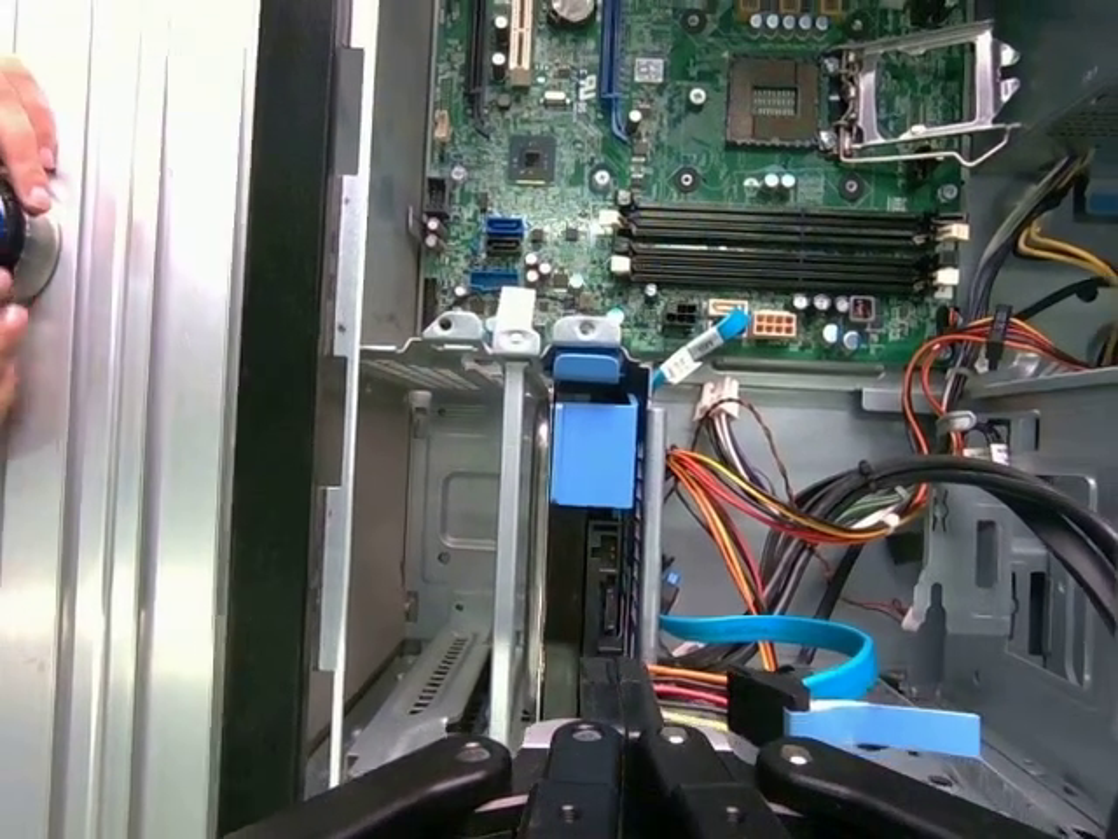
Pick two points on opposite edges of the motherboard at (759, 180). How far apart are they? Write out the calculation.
Real size ≈ 24.2 cm
Edge pixels: (429, 177), (962, 183)
Size in pixels = sqrt((962 - 429)^2 + (183 - 177)^2) = 533 px
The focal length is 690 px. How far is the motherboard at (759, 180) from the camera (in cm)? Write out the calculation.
Distance = focal length * real size / size in pixels = 690 * 24.2 / 533 = 31.3 cm
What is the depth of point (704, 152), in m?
0.316
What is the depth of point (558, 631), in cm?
17.9
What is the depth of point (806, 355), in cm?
31.4
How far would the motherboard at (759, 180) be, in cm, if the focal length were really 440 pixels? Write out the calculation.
Distance = focal length * real size / size in pixels = 440 * 24.2 / 533 = 20.0 cm
